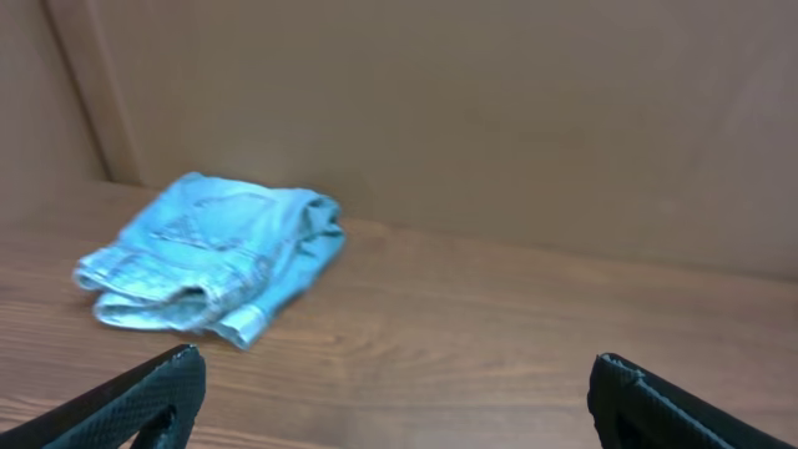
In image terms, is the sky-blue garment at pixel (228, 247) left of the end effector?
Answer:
yes
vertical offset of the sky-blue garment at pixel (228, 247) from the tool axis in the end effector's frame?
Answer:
158mm down
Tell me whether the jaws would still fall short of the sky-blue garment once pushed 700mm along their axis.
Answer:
no
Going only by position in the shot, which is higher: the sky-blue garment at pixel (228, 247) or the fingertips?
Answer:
the sky-blue garment at pixel (228, 247)
